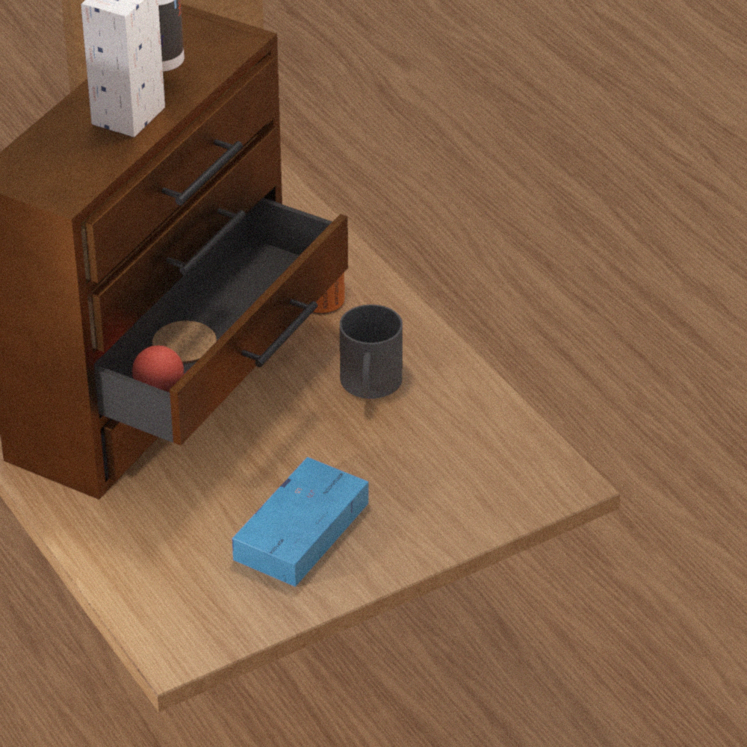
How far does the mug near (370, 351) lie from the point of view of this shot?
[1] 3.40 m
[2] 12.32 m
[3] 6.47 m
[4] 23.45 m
1
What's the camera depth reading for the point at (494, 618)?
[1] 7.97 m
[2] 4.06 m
2
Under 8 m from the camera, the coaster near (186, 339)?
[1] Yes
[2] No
1
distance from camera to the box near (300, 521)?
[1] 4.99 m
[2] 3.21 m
2
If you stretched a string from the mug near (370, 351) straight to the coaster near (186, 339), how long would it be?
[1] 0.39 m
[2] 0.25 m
2
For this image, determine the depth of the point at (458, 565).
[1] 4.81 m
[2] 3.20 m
2
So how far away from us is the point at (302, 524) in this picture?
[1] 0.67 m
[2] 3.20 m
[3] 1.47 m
2
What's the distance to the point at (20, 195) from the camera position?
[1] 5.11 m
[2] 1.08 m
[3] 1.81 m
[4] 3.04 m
4
